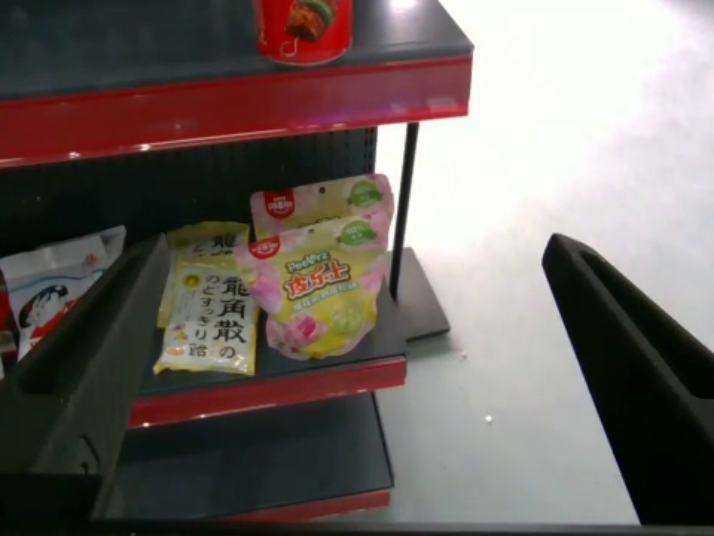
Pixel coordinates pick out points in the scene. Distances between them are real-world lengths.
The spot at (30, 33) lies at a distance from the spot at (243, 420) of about 81.2 cm.
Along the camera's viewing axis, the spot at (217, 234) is 77.2 cm out.
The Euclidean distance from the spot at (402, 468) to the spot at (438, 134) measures 120.8 cm.
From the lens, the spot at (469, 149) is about 180.9 cm away.
